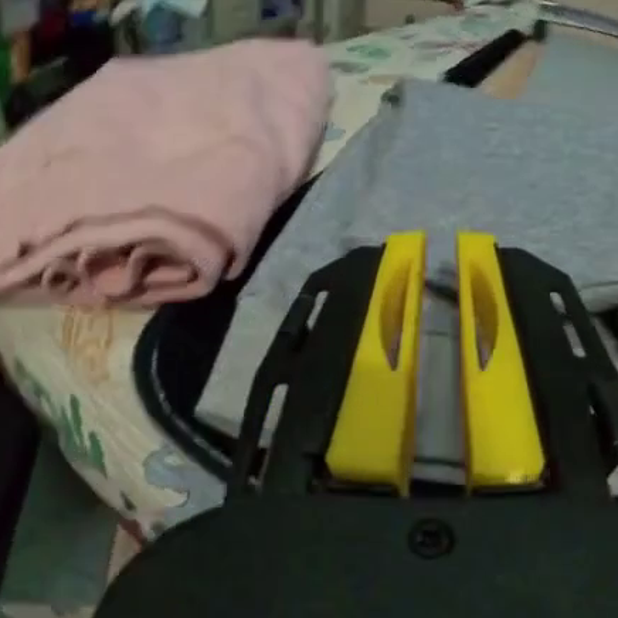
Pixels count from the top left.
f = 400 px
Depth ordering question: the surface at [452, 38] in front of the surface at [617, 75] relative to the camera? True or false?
false
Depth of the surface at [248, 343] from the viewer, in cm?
24.9 centimeters
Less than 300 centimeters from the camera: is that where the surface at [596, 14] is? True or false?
true
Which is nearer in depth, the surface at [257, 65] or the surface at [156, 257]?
the surface at [156, 257]
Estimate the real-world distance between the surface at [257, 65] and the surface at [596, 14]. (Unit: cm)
263.9 centimeters
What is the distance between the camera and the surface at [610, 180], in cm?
31.3 centimeters
